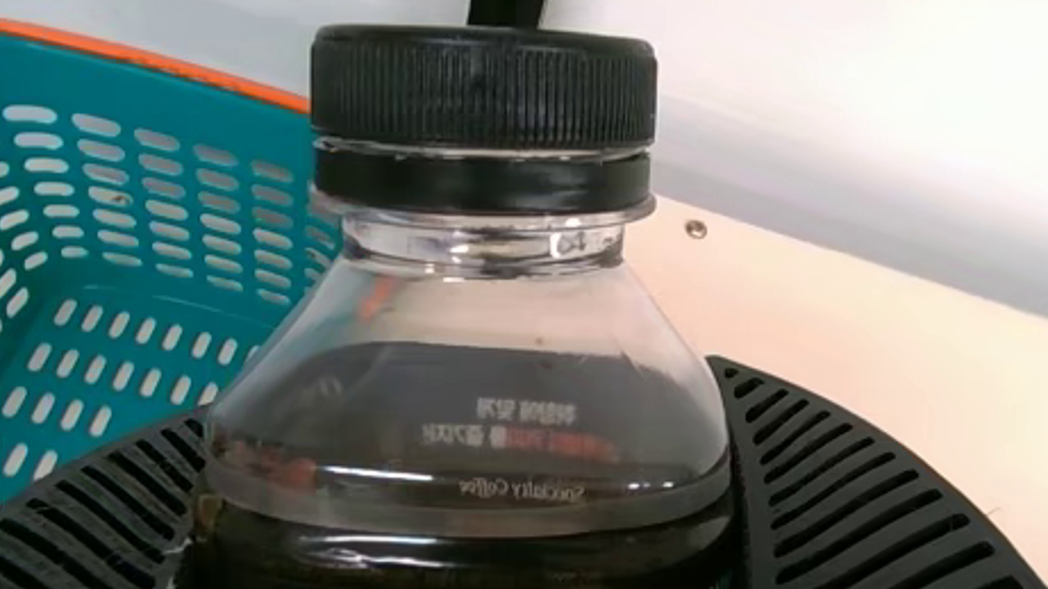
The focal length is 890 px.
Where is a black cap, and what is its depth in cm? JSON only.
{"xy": [439, 92], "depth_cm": 8.7}
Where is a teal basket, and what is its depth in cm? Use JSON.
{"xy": [69, 235], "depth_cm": 55.6}
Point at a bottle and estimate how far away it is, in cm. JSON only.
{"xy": [458, 562], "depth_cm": 8.3}
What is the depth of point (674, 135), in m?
0.590
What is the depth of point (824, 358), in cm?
53.6
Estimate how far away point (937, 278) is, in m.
0.645
